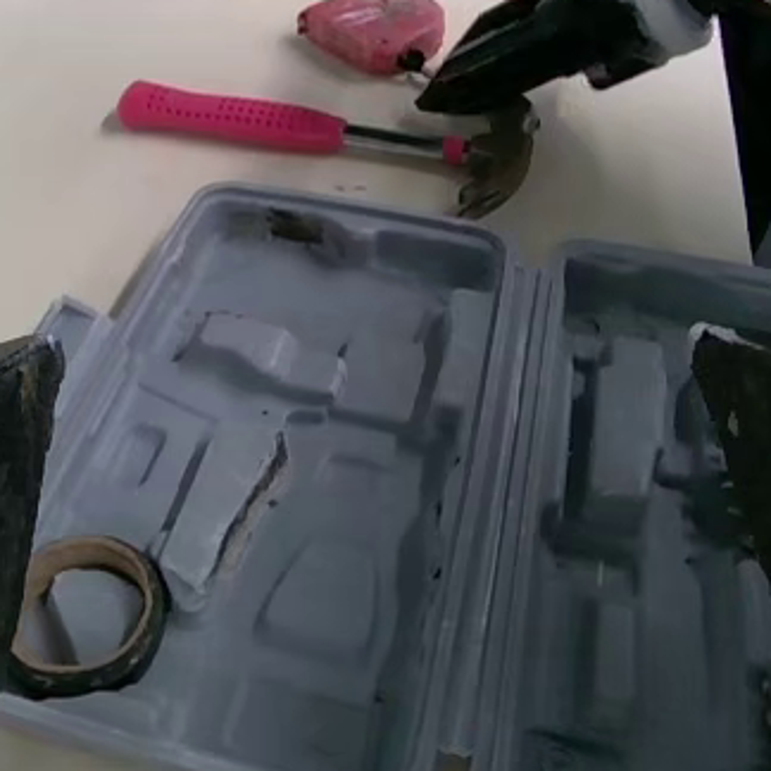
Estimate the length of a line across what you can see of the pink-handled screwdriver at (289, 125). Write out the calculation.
Real size: about 15.1 cm
Edges: (120, 103), (467, 150)
Size in the image = sqrt((467 - 120)^2 + (150 - 103)^2) = 350 px
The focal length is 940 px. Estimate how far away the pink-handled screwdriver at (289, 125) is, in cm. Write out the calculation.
Distance = focal length * real size / size in the image = 940 * 15.1 / 350 = 40.6 cm
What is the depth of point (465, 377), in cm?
28.3
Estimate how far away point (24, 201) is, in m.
0.379
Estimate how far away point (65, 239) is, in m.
0.359
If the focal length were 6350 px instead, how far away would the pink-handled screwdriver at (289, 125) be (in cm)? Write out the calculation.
Distance = focal length * real size / size in the image = 6350 * 15.1 / 350 = 274.0 cm
